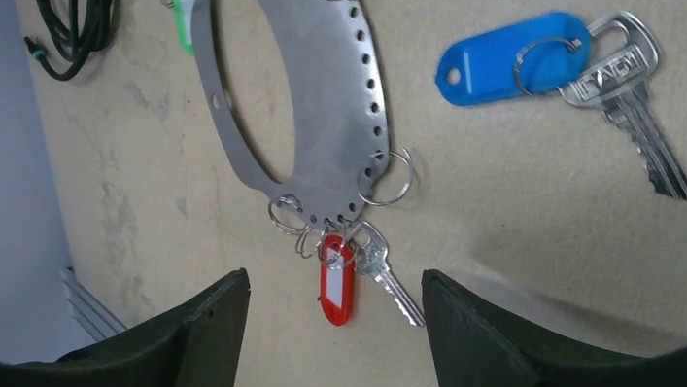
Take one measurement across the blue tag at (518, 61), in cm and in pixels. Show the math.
Real size ≈ 4.9 cm
Endpoints: (438, 86), (590, 39)
Size in pixels = √((590 - 438)² + (86 - 39)²) = 159 px
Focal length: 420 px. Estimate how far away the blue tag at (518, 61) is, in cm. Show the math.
Distance = focal length · real size / size in pixels = 420 · 4.9 / 159 = 12.9 cm
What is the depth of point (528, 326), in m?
0.10
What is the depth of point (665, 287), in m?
0.12
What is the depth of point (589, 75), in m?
0.12
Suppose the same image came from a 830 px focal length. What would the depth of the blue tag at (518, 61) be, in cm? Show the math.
Distance = focal length · real size / size in pixels = 830 · 4.9 / 159 = 25.6 cm
